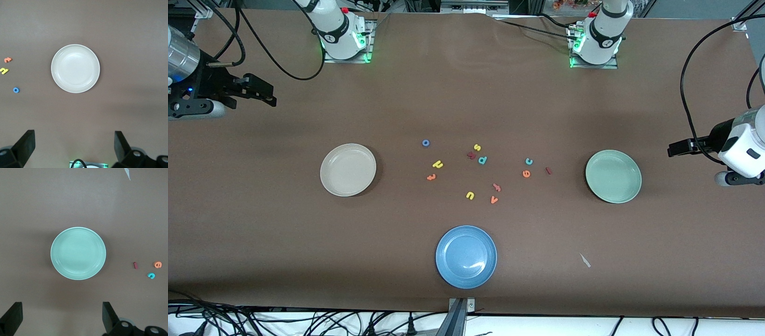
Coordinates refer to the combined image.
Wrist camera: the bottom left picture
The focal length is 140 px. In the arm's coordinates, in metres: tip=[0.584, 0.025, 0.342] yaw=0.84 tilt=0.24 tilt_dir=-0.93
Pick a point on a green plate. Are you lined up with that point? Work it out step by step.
Green plate: pixel (78, 253)
Where the gripper would land: (72, 240)
Offset right in the image ≈ 0.020 m
Offset up in the image ≈ -0.048 m
Image right, in the arm's axes = (cos(yaw), sin(yaw)) = (cos(0.84), sin(0.84)) = (0.667, 0.745)
Image up, in the arm's axes = (-sin(yaw), cos(yaw)) = (-0.745, 0.667)
Move = offset right · image right + offset up · image up = 0.020 · (0.667, 0.745) + (-0.048) · (-0.745, 0.667) = (0.049, -0.017) m
New position = tip + move = (0.584, 0.025) + (0.049, -0.017) = (0.633, 0.008) m
Length of the move = √(0.049² + (-0.017)²) = 0.052 m
Lined up (within 0.02 m)? 0.052 ≥ 0.02, so no
